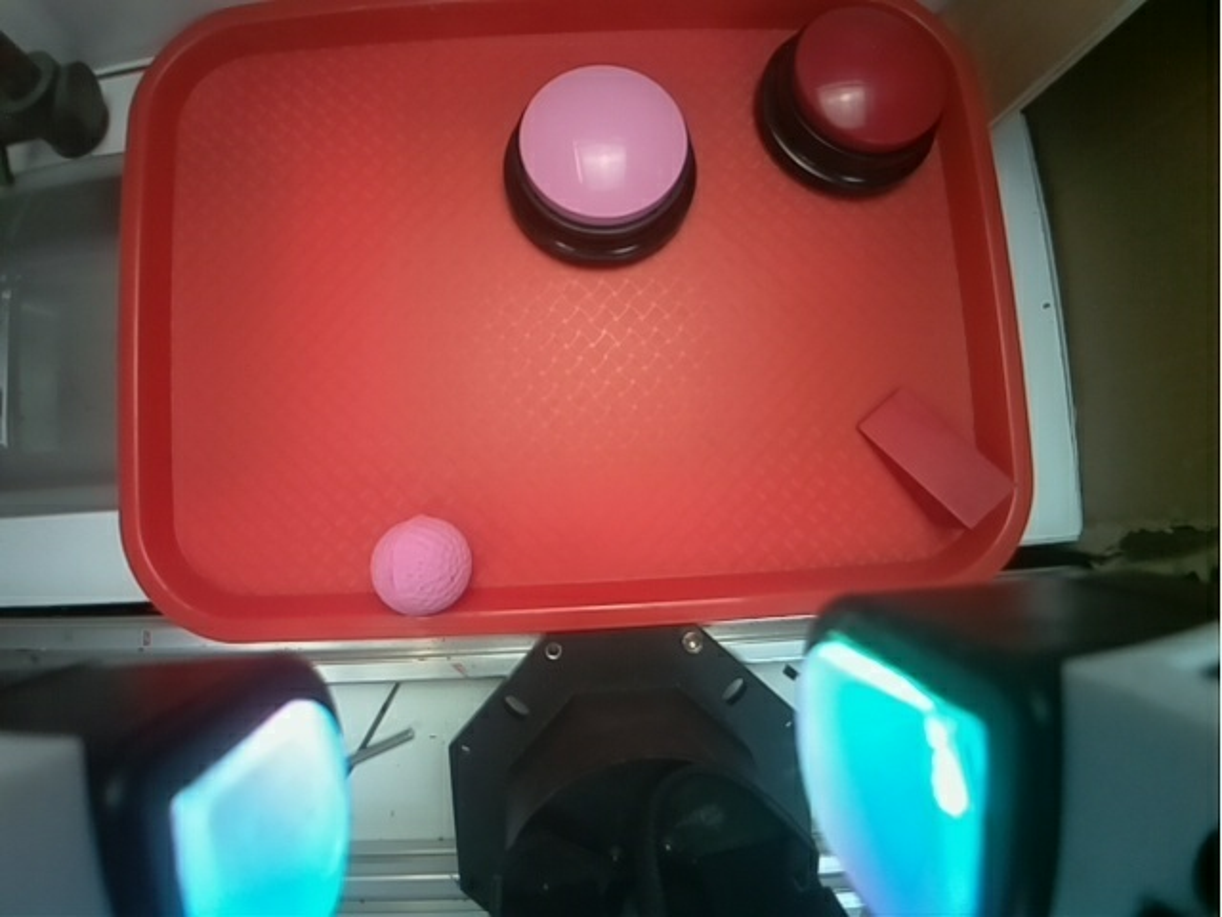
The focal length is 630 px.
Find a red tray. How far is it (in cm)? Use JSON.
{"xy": [285, 287], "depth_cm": 29.2}
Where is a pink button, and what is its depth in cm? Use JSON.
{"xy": [600, 151], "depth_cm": 26.4}
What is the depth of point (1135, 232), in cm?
25.8
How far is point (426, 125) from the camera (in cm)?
29.8
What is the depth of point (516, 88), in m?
0.30
